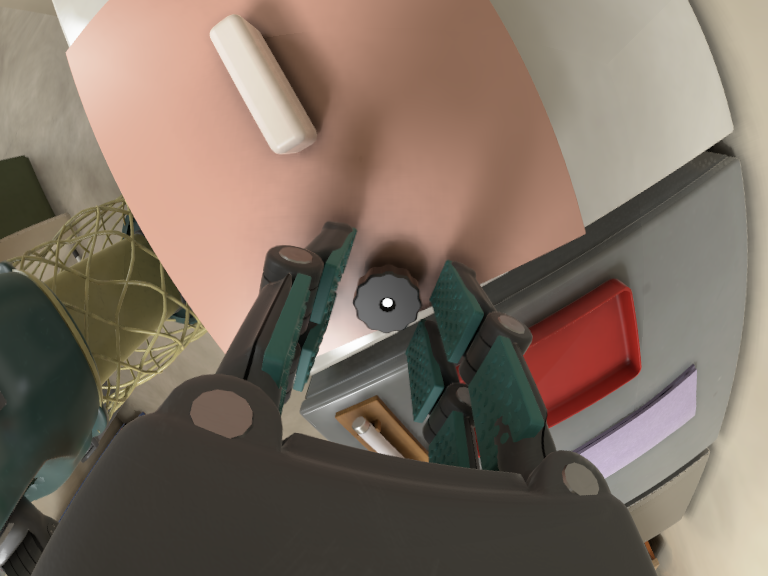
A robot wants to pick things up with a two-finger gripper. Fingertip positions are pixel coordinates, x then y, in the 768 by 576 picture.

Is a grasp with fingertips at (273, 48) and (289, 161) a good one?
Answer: No

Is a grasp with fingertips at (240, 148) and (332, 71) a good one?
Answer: Yes

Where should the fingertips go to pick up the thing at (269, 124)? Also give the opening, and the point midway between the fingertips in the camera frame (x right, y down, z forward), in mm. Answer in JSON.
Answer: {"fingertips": [[235, 112], [311, 62]], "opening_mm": 37, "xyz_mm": [-44, -78, 108]}

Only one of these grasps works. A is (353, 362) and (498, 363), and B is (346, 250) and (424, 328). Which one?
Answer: B

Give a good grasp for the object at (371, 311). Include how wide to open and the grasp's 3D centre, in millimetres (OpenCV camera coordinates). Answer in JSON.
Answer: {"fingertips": [[331, 290], [443, 290]], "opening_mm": 50, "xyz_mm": [2, 1, 146]}

